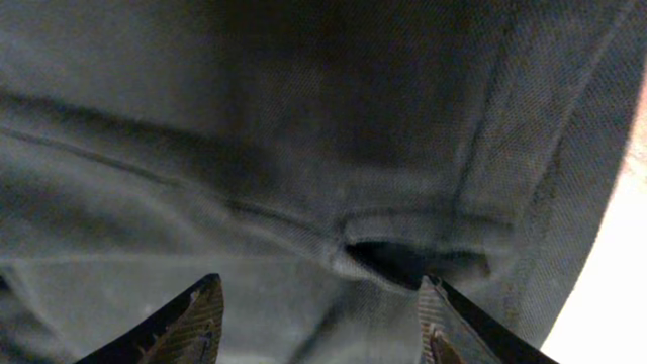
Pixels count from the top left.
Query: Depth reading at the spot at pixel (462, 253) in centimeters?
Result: 10.7 centimetres
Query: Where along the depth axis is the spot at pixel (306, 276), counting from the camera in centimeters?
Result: 13.4 centimetres
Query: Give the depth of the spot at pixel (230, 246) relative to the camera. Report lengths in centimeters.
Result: 12.6 centimetres
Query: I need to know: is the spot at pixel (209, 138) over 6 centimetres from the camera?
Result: yes
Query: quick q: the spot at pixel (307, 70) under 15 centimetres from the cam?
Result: yes
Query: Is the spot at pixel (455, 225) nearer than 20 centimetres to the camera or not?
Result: yes
